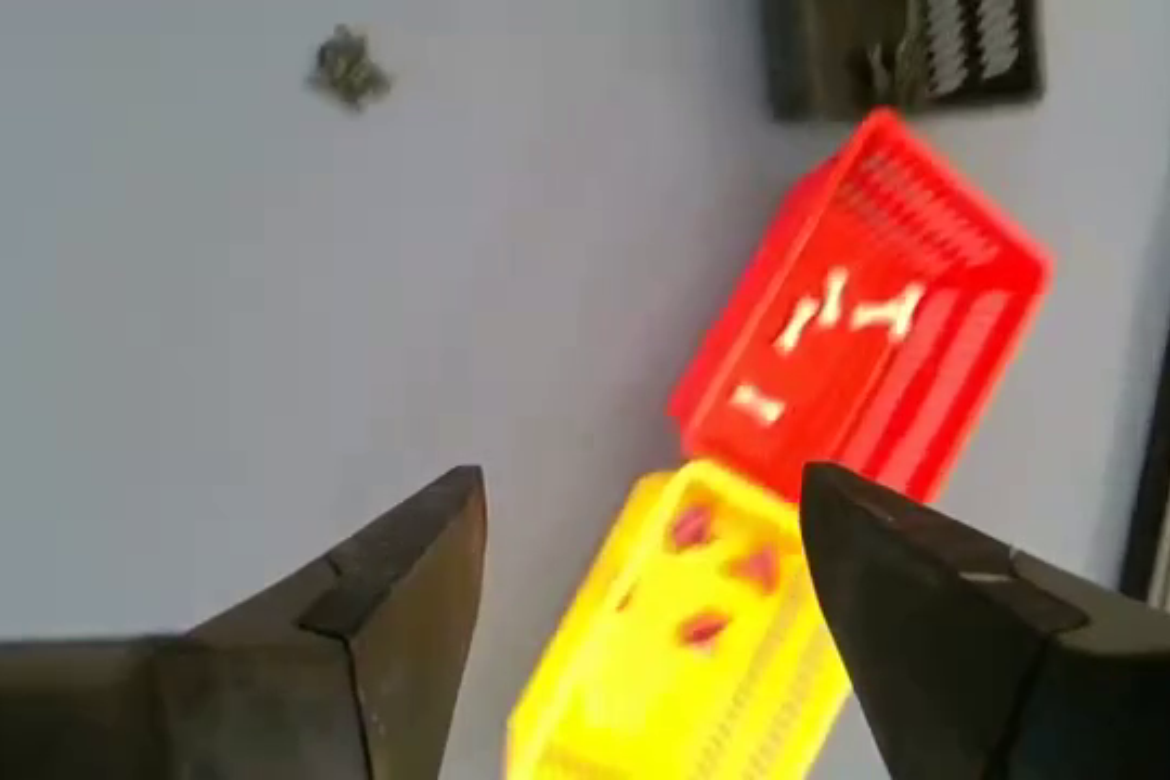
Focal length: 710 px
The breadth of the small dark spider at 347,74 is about 1.1 in.
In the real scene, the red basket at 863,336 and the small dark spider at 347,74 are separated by 10.1 in, point to point.
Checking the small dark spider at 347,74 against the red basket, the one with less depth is the small dark spider.
